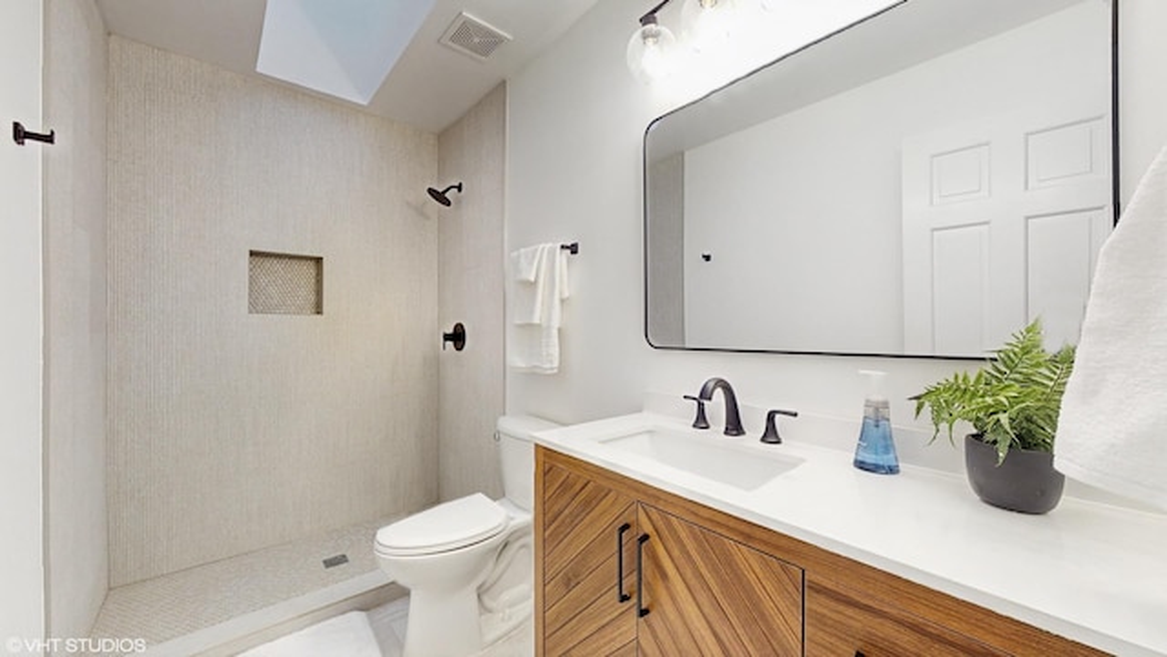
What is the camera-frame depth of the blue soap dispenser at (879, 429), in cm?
84.2
